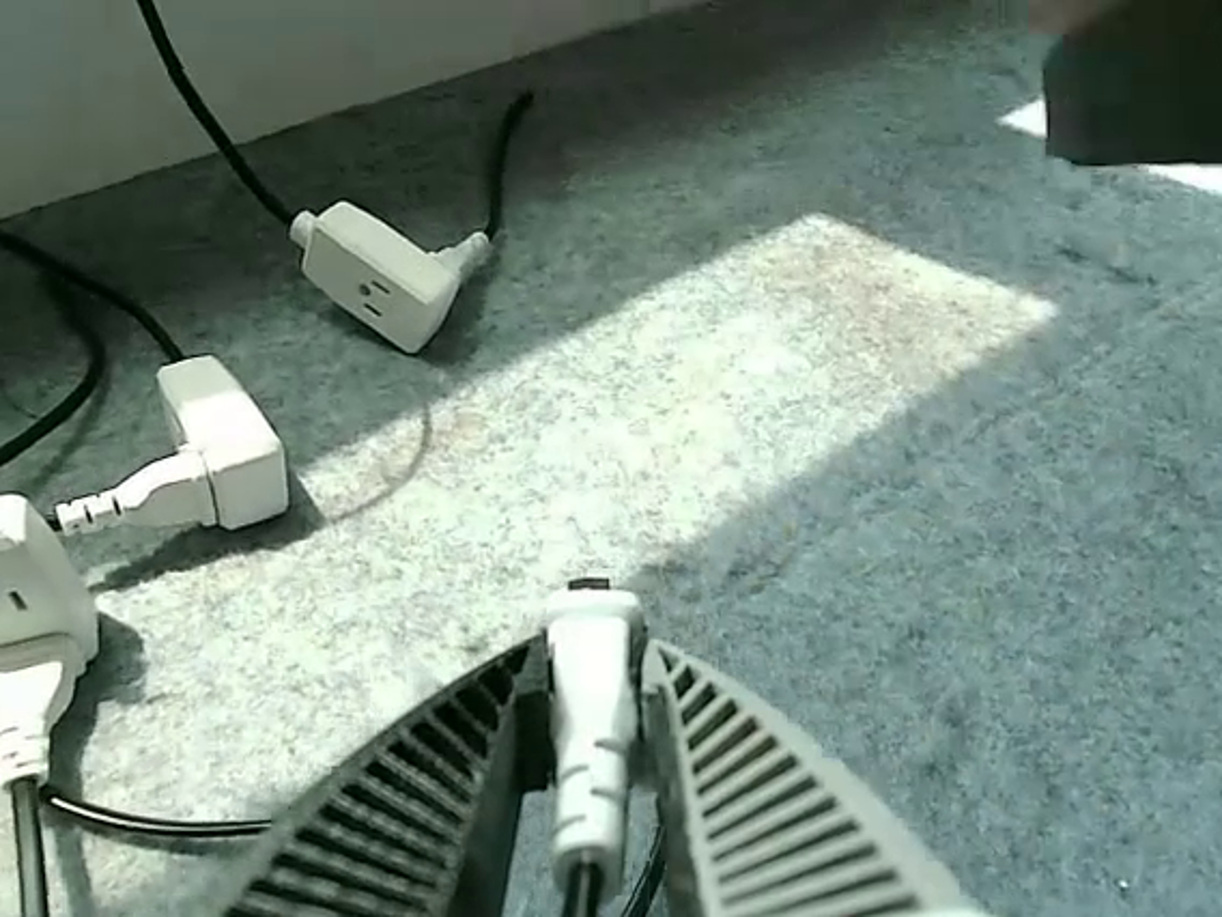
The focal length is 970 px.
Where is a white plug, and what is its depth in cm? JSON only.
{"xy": [396, 285], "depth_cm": 32.7}
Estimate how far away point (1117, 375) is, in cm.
36.7
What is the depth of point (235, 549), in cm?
29.3
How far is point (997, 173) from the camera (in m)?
0.456
